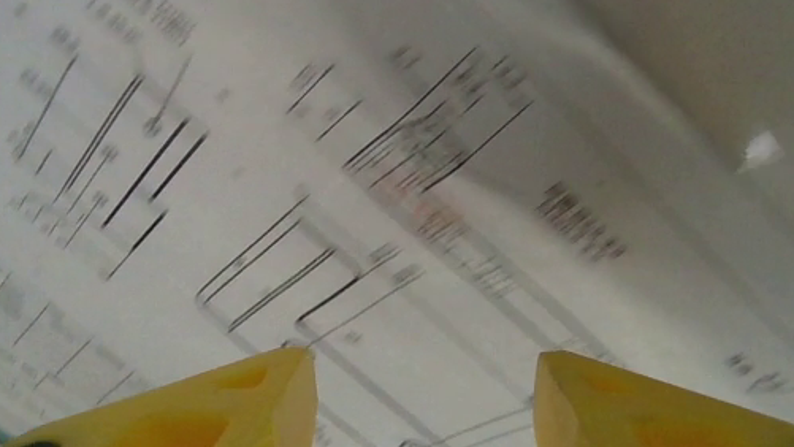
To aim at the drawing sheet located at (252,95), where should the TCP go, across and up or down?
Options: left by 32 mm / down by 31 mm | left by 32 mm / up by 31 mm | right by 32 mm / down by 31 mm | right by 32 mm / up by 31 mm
left by 32 mm / up by 31 mm
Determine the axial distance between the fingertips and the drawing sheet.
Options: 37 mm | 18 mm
37 mm
